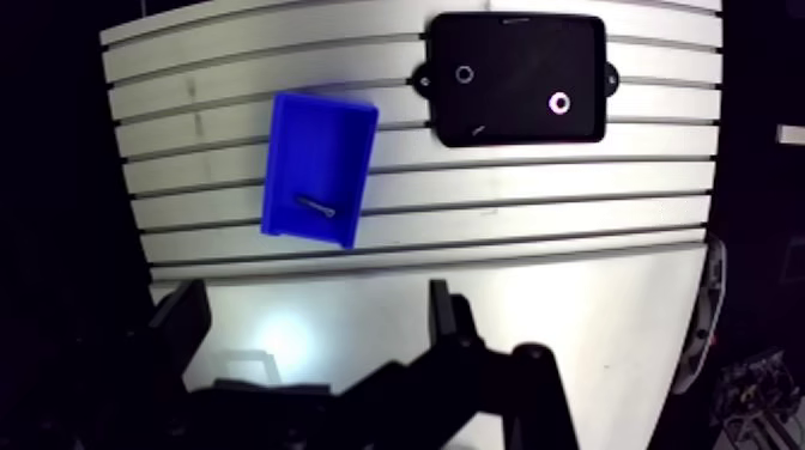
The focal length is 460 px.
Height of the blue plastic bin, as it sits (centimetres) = 7
